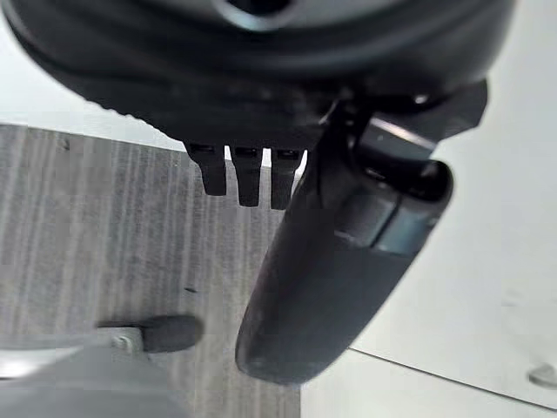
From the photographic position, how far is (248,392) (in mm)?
576

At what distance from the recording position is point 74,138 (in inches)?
22.70

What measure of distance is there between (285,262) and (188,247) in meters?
0.59

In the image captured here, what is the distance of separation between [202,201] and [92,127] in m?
0.26

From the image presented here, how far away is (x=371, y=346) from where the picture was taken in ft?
1.21

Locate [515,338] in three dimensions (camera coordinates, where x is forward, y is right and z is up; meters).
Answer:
(0.205, 0.178, -0.094)

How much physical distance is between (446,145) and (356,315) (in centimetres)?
28.0

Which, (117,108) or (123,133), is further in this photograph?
(123,133)

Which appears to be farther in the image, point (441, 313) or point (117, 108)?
point (441, 313)

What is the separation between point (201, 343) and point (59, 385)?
0.36 metres

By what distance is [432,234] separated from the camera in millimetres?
285

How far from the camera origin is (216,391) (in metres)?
0.56

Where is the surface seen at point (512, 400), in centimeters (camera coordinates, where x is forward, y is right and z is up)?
(20.2, 17.4, -14.2)

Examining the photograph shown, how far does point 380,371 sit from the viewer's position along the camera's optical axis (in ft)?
1.14

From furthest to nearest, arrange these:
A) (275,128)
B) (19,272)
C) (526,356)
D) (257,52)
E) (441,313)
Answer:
(19,272), (441,313), (526,356), (275,128), (257,52)

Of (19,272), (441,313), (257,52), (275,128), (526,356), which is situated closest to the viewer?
(257,52)

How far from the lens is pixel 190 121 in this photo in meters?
0.07

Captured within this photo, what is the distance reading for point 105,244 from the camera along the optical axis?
21.89 inches

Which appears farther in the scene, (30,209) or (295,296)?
(30,209)

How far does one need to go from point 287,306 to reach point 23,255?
2.207ft

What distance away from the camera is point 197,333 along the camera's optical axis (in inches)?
22.61

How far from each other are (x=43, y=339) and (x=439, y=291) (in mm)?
664

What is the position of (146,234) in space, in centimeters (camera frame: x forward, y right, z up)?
(58.5, -31.5, -3.6)
